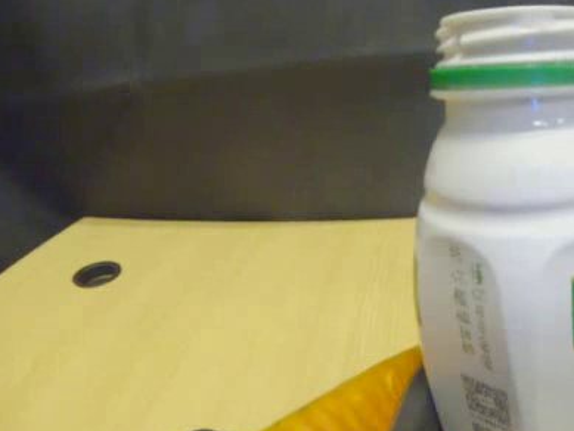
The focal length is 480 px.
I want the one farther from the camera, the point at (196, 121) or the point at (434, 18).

the point at (196, 121)

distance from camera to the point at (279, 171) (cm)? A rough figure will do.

49 centimetres

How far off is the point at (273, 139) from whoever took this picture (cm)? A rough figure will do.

48 centimetres

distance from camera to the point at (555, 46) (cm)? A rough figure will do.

7 centimetres

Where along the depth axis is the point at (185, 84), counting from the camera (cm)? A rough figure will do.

48 centimetres

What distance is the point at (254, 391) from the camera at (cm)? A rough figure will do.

29 centimetres

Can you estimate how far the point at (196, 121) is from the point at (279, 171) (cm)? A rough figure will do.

11 centimetres

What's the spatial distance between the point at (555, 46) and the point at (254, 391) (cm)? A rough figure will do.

29 centimetres

